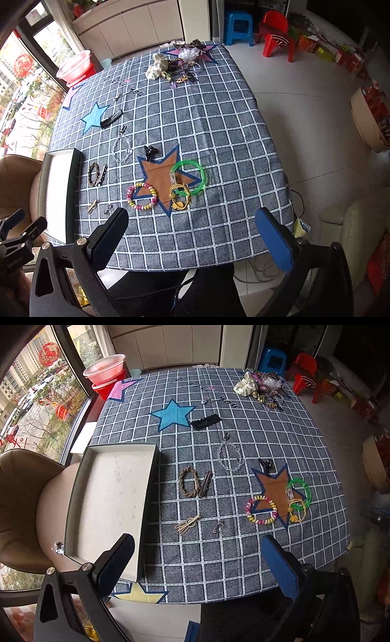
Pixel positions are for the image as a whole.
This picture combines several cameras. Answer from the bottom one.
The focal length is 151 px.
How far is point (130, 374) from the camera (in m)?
1.181
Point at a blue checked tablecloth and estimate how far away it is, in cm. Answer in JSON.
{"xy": [243, 440], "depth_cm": 35.3}
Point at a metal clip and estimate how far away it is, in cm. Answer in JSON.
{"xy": [205, 484], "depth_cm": 31.1}
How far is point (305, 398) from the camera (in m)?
1.214
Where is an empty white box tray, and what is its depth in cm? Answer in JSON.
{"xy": [109, 495], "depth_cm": 30.8}
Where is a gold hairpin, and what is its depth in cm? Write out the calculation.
Pixel: (187, 521)
Edge pixels: (177, 531), (200, 516)
Apparent size = √((200 − 177)² + (531 − 516)²) = 27 px
True size ≈ 5.5 cm
Distance = focal length × true size / apparent size = 151 × 5.5 / 27 = 30.8 cm
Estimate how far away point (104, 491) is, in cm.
31.1
